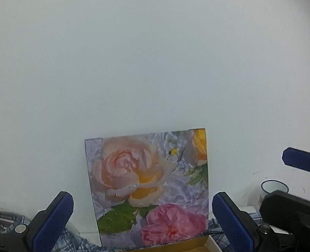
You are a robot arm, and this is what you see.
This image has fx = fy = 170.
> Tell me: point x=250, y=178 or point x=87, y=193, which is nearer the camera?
point x=87, y=193
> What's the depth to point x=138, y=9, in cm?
37.1 cm
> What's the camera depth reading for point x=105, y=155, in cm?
37.2 cm
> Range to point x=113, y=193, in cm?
36.4 cm
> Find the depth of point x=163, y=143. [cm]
39.3 cm
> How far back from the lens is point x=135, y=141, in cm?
38.5 cm
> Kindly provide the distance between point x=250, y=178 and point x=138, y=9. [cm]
62.8 cm
